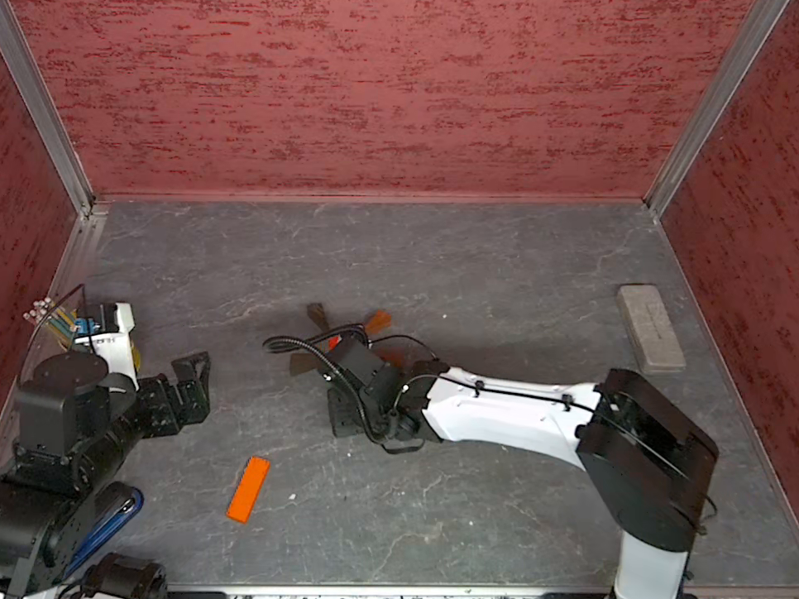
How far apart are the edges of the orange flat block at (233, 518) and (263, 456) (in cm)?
9.1
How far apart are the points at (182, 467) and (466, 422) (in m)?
0.485
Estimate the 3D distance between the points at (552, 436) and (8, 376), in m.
0.895
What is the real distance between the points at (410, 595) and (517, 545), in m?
0.162
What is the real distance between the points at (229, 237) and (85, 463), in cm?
70.6
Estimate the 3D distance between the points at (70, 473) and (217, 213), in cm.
78.5
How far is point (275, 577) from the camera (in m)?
0.792
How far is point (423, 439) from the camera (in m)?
0.658
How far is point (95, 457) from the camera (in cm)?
51.2
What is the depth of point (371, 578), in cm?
79.3
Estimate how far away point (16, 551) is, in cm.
42.8
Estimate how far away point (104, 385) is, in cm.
49.2
